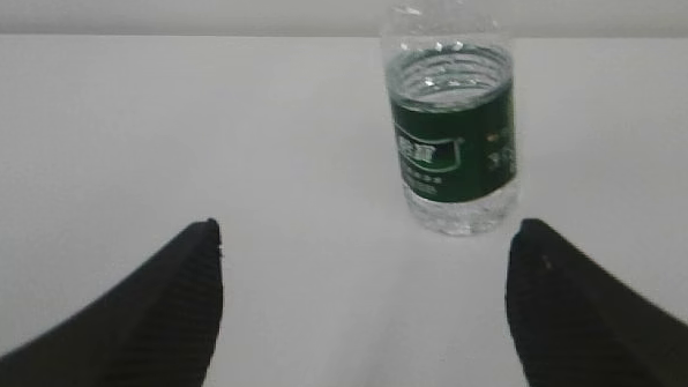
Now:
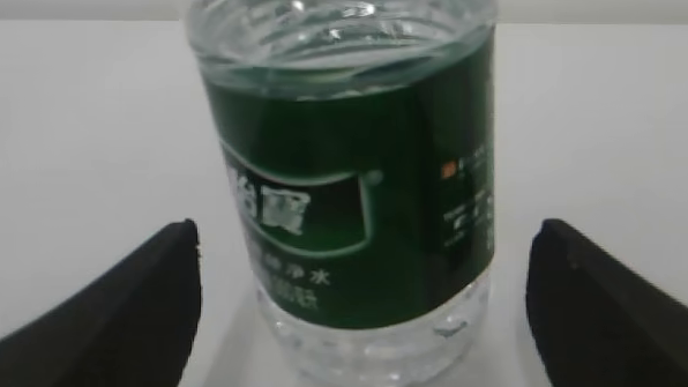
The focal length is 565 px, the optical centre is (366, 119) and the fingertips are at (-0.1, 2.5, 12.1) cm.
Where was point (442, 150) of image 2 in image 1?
[488, 129]
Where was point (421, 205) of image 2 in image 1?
[479, 152]
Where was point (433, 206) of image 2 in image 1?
[484, 152]
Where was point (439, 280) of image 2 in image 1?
[487, 184]
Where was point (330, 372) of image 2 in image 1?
[439, 224]
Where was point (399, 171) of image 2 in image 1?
[470, 138]
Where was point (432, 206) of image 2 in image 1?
[483, 152]
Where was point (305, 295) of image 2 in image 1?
[430, 188]
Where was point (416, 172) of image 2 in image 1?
[477, 138]
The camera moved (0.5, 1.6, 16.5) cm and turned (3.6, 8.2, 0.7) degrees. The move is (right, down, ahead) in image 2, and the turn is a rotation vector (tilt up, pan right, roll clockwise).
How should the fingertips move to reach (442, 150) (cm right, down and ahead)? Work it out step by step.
Same point in image 1: (488, 129)
Lens distortion: small
Without the rotation = (488, 129) rotated by (-3.6, -8.2, -0.7) degrees = (406, 163)
Disparity in x = 406 - 442 = -36 px
Pixels from centre = 406 - 366 = 40 px
Depth = (focal length * move right - pixels from centre * move ahead) / disparity = (565 * 0.5 - 40 * 16.5) / (-36) = (282.5 - 660) / (-36) = -377.5 / (-36) = 10.5 cm
Right of the camera = (x - centre x) * depth / focal length = (442 - 366) * 10.5 / 565 = 1.4 cm
Down from the camera = (y - centre y) * depth / focal length = (150 - 119) * 10.5 / 565 = 0.6 cm
Offset = (right, down, depth) - fingertips = (1.4, 0.6, 10.5) - (-0.1, 2.5, 12.1) = (1.5, -1.9, -1.6) cm
Between the fingers? no
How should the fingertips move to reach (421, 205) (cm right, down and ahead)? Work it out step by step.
Same point in image 1: (479, 152)
Lens distortion: small
Without the rotation = (479, 152) rotated by (-3.6, -8.2, -0.7) degrees = (398, 186)
Disparity in x = 398 - 421 = -23 px
Pixels from centre = 398 - 366 = 32 px
Depth = (focal length * move right - pixels from centre * move ahead) / disparity = (565 * 0.5 - 32 * 16.5) / (-23) = (282.5 - 528) / (-23) = -245.5 / (-23) = 10.7 cm
Right of the camera = (x - centre x) * depth / focal length = (421 - 366) * 10.7 / 565 = 1.0 cm
Down from the camera = (y - centre y) * depth / focal length = (205 - 119) * 10.7 / 565 = 1.6 cm
Offset = (right, down, depth) - fingertips = (1.0, 1.6, 10.7) - (-0.1, 2.5, 12.1) = (1.1, -0.9, -1.4) cm
Between the fingers? maybe
